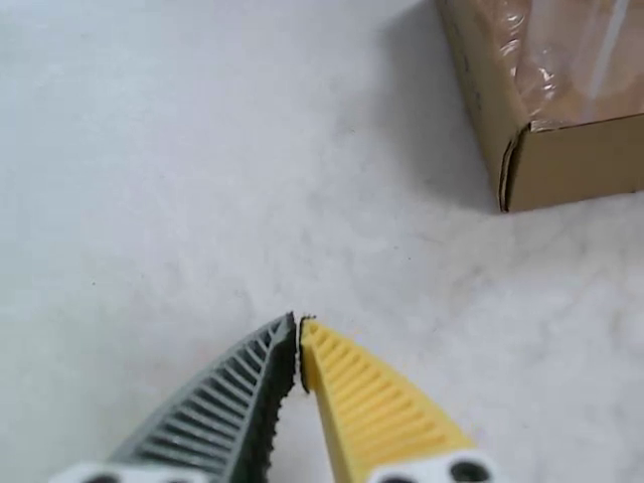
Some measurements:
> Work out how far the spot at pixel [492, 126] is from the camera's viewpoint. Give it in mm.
It's 190 millimeters away.
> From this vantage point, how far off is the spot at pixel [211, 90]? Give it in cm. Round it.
Depth: 29 centimeters.
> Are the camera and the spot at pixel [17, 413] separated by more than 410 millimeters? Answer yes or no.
no
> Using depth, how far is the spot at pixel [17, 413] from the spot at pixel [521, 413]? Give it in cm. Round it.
Best guess: 22 centimeters.
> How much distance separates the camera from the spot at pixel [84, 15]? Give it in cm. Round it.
Estimated at 37 centimeters.
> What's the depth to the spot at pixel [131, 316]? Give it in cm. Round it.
The depth is 22 centimeters.
